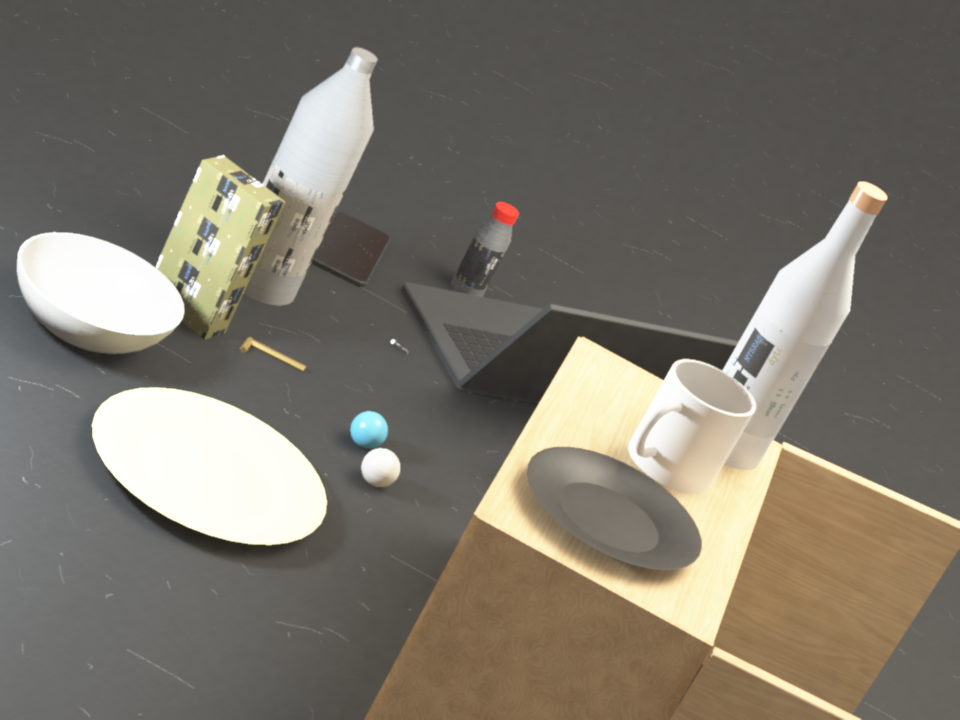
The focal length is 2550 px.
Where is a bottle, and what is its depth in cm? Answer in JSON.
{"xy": [485, 251], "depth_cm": 312.7}
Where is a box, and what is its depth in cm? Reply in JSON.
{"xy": [217, 243], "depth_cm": 275.0}
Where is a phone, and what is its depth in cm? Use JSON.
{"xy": [350, 249], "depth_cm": 310.9}
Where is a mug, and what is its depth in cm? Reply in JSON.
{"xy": [691, 426], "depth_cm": 233.5}
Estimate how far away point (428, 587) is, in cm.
256.3
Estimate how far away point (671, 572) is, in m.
2.233
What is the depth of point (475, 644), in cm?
221.4
